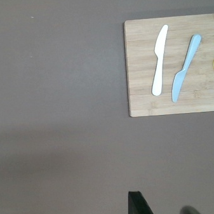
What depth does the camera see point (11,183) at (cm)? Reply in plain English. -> From the viewpoint of this photo, point (11,183) is 61.9 cm away.
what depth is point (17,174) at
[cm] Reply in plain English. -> From where the picture was taken, point (17,174) is about 62.0 cm away.
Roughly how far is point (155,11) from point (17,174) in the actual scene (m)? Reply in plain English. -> A straight line from point (155,11) to point (17,174) would be 0.547 m long.
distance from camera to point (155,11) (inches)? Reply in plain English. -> Point (155,11) is at a depth of 25.1 in.
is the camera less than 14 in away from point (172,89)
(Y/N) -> N.
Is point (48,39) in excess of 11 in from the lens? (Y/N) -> Y.
